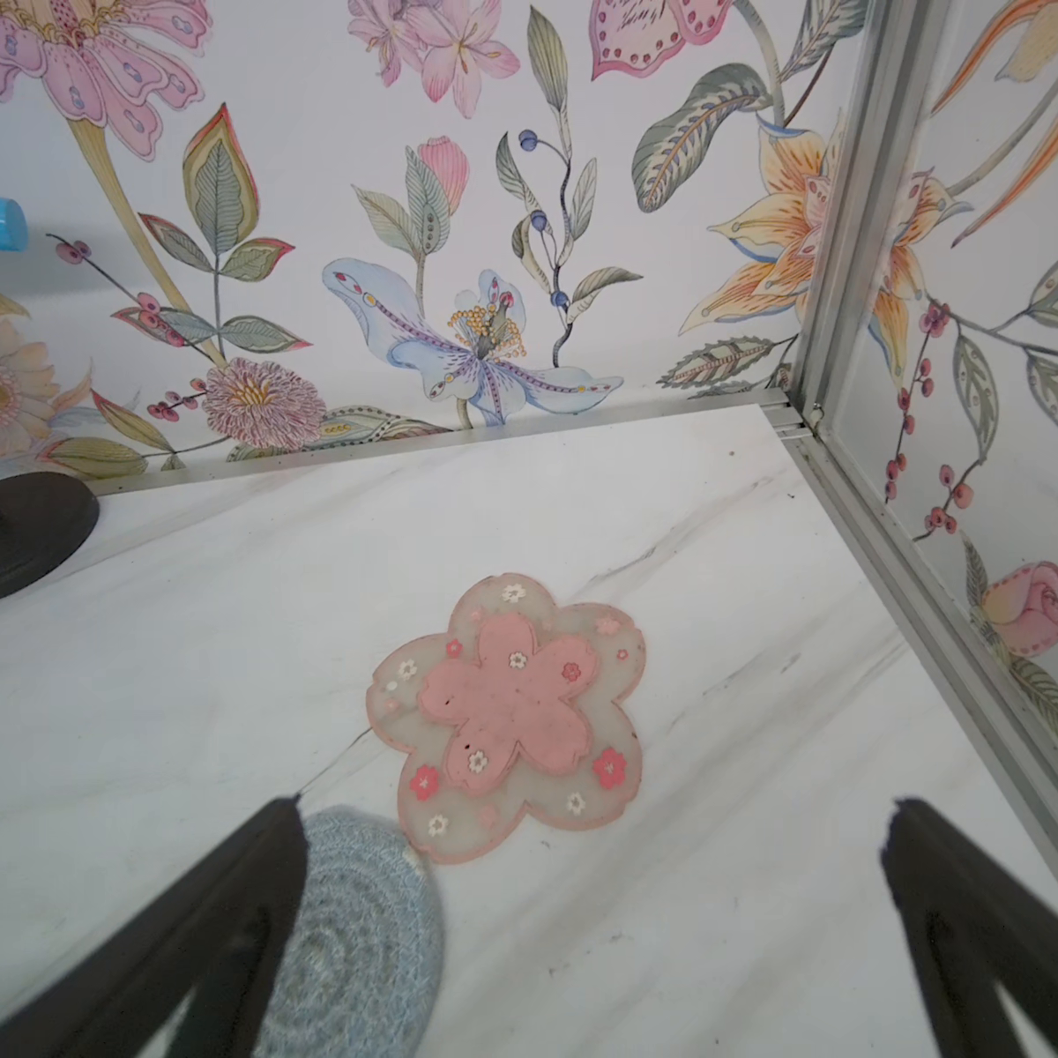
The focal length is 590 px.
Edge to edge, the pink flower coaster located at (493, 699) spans 0.136 meters.
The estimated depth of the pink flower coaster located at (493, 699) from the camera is 0.320 meters.
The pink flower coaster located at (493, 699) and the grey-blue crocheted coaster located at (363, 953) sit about 0.114 meters from each other.
